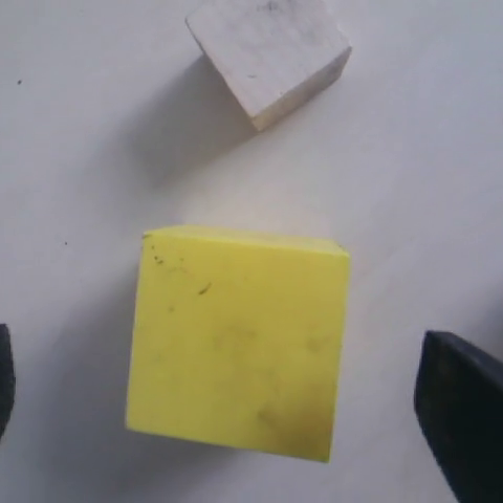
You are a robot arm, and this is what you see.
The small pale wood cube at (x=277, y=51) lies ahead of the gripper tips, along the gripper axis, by 66 millimeters.
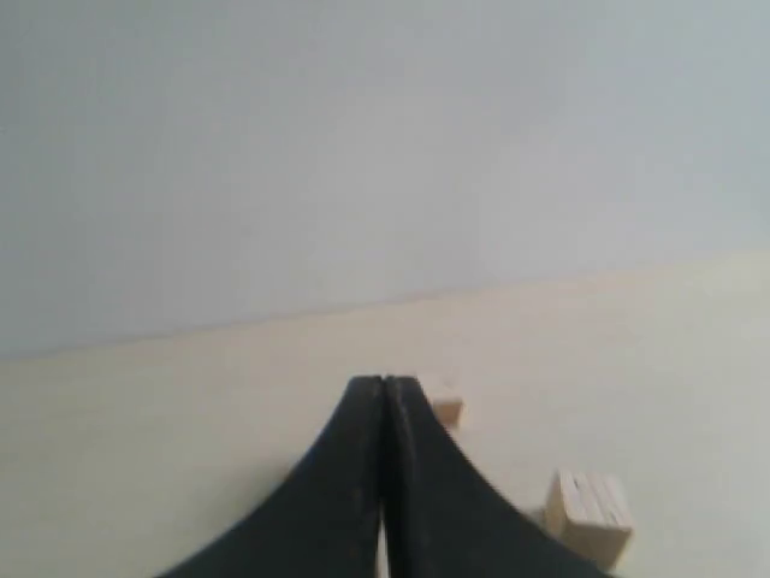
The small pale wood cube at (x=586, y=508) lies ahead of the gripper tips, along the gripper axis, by 247 millimeters.
